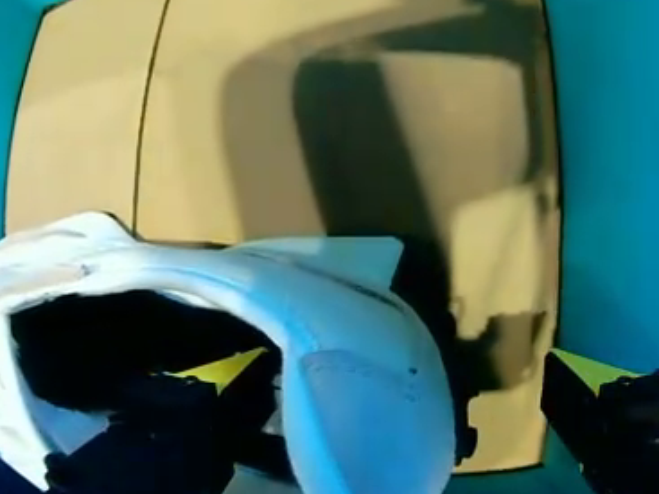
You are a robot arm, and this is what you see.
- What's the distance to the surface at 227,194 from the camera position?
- ~17.3 centimetres.
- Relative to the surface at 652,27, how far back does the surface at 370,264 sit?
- ~6.9 centimetres.
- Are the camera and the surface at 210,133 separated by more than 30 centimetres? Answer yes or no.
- No.
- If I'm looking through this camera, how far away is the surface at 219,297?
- ~8.0 centimetres.
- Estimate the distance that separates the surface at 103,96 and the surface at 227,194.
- ~11.1 centimetres.
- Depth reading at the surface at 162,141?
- ~17.9 centimetres.
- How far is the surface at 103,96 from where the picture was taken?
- ~18.6 centimetres.
